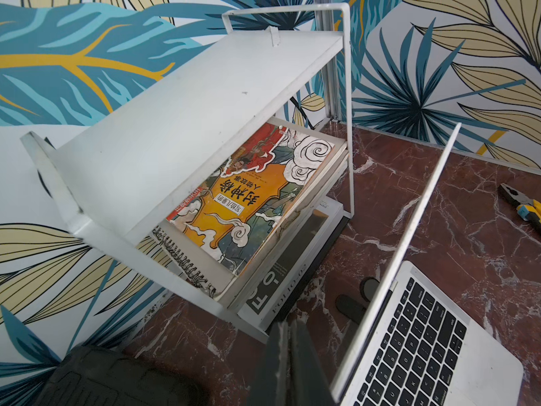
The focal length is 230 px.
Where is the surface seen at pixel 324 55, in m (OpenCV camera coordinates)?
(0.057, -0.144, 0.233)

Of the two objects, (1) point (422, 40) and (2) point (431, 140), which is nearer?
(1) point (422, 40)

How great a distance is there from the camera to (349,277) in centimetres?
43.3

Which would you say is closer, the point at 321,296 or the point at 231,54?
the point at 231,54

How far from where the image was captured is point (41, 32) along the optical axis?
29.7 cm

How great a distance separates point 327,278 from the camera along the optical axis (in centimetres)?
44.5

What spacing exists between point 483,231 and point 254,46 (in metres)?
0.504

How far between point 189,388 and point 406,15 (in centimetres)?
77.5

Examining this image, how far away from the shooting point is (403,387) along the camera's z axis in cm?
25.3

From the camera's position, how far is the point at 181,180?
17.2 centimetres

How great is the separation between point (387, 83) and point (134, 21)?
0.579 meters

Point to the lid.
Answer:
(417,225)

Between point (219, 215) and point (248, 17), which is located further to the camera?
point (248, 17)

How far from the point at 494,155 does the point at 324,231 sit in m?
0.492

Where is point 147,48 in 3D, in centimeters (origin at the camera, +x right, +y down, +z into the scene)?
(-19.2, -22.8, 37.3)

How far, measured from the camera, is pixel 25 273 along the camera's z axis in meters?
0.366

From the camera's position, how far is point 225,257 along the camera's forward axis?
0.949 feet

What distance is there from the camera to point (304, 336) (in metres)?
0.081
